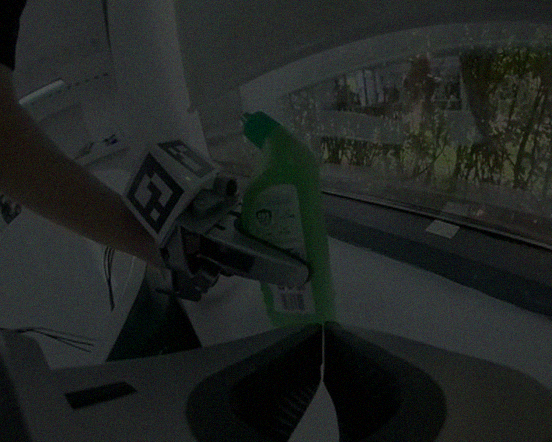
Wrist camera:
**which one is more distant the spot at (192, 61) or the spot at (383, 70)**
spot at (192, 61)

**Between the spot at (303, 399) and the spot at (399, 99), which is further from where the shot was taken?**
spot at (399, 99)

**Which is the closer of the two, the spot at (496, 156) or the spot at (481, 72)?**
spot at (481, 72)

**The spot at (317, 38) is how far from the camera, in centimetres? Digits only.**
16.9

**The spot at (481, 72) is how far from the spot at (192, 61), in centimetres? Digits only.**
50.4

